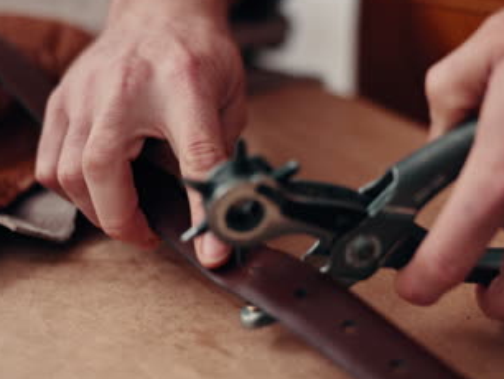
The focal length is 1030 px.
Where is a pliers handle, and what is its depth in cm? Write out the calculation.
Location: (402, 210)
Opposite edges: (346, 280), (475, 121)
Size in the image = sqrt((475 - 346)**2 + (280 - 121)**2) = 205 px
True size ~ 9.0 cm
Distance = focal length * true size / size in the image = 1030 * 9.0 / 205 = 45.2 cm
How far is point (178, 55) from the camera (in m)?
0.544
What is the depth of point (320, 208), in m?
0.444
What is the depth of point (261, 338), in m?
0.481
